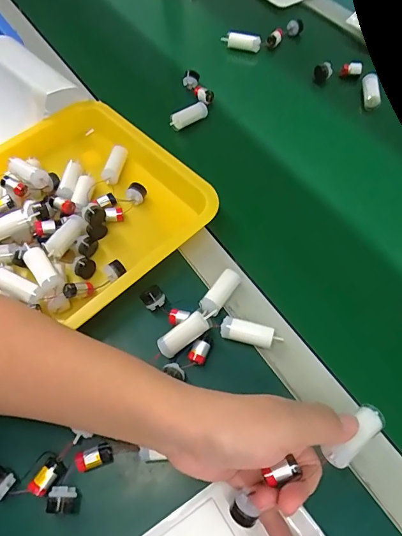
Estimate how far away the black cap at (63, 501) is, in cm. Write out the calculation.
Edges: (46, 500), (80, 500)
Actual span ~ 2.7 cm
Span in pixels = 80 - 46 = 34 px
Focal length ~ 390 px
Distance from the camera = focal length * actual span / span in pixels = 390 * 2.7 / 34 = 31.0 cm
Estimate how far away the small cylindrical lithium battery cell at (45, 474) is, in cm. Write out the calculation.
Edges: (59, 460), (32, 494)
Actual span ~ 3.5 cm
Span in pixels = sqrt((59 - 32)**2 + (494 - 460)**2) = 43 px
Distance from the camera = focal length * actual span / span in pixels = 390 * 3.5 / 43 = 31.7 cm
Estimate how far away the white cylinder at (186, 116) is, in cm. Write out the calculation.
Edges: (169, 125), (207, 107)
Actual span ~ 5.6 cm
Span in pixels = sqrt((207 - 169)**2 + (125 - 107)**2) = 42 px
Distance from the camera = focal length * actual span / span in pixels = 390 * 5.6 / 42 = 52.0 cm
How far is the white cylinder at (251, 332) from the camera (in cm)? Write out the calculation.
Edges: (220, 325), (282, 341)
Actual span ~ 6.2 cm
Span in pixels = sqrt((282 - 220)**2 + (341 - 325)**2) = 64 px
Distance from the camera = focal length * actual span / span in pixels = 390 * 6.2 / 64 = 37.8 cm
